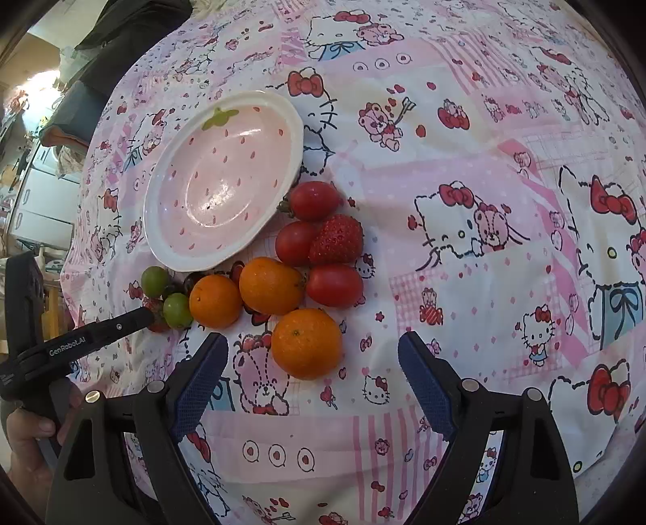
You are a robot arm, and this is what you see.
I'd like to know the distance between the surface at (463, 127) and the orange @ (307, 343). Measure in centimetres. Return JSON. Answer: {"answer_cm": 19.1}
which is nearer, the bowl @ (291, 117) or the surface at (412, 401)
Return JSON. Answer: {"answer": "surface at (412, 401)"}
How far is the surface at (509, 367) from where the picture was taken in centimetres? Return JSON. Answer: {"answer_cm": 10.9}
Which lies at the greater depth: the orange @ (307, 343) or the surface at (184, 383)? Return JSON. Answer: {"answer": "orange @ (307, 343)"}
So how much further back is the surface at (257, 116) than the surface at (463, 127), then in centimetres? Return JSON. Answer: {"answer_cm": 7.7}
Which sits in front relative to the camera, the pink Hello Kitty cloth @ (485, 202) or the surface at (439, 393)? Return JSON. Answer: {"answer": "surface at (439, 393)"}
